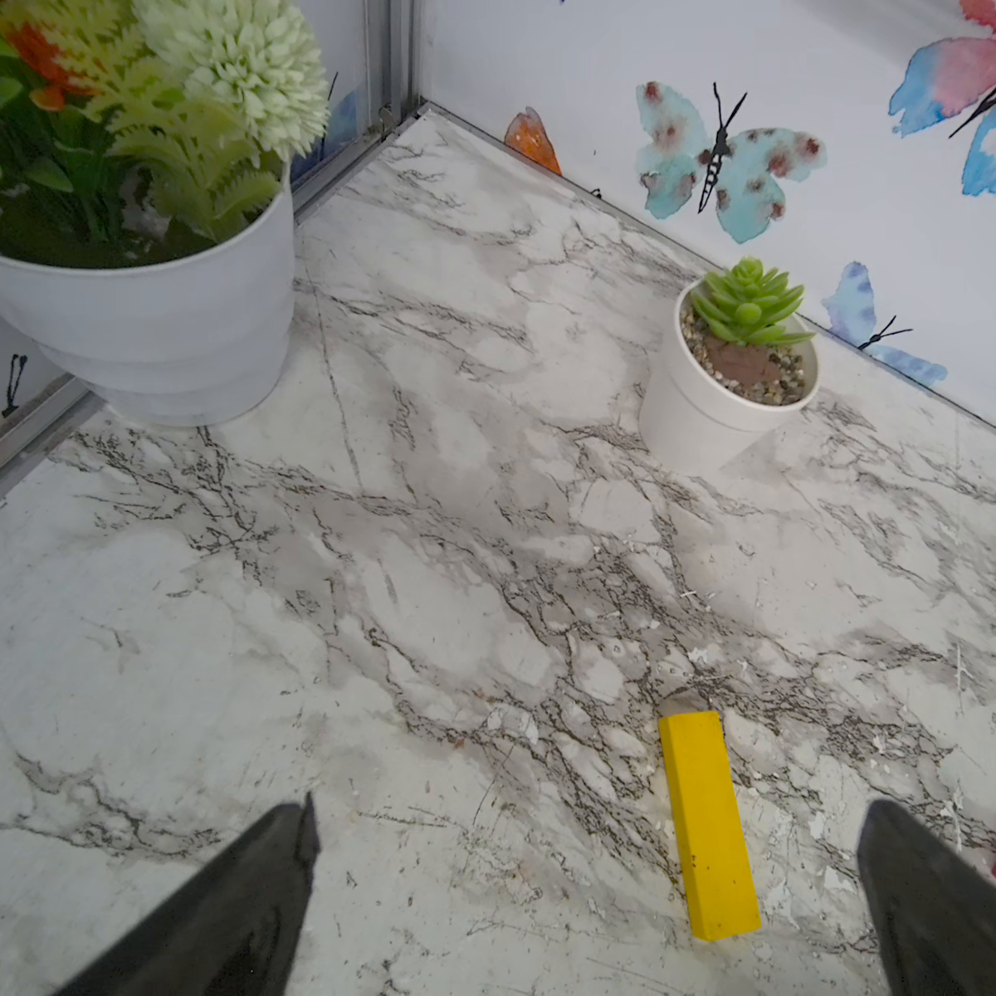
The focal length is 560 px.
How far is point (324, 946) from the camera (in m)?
0.22
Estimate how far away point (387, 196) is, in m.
0.40
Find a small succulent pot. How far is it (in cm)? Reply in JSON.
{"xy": [703, 420], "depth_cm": 31.6}
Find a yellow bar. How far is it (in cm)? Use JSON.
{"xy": [720, 886], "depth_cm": 25.8}
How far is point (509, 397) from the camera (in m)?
0.36
